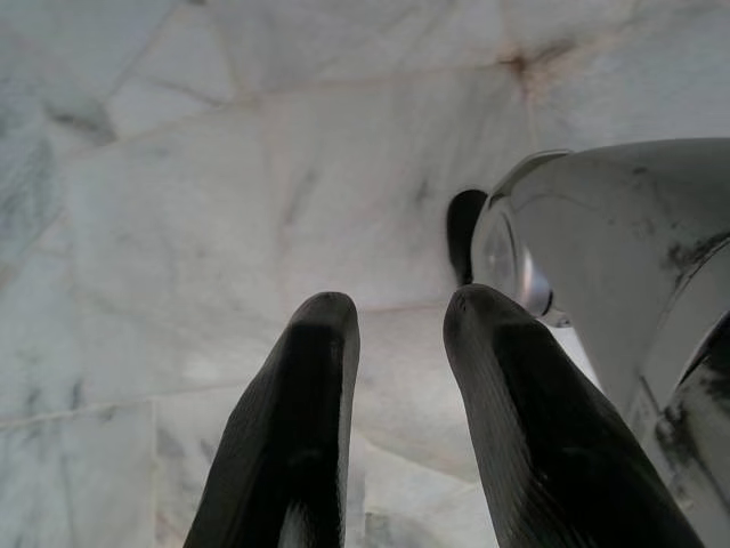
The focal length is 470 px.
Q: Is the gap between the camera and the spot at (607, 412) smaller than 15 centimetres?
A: Yes.
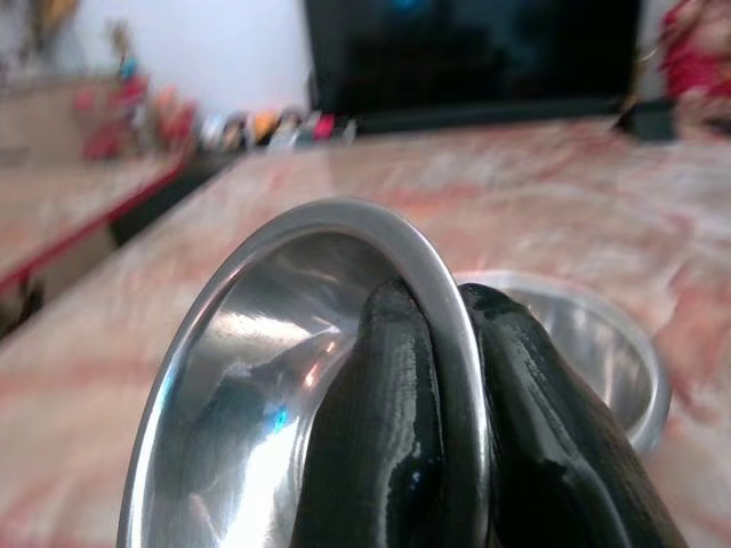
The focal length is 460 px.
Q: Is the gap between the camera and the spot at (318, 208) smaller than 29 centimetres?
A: Yes.
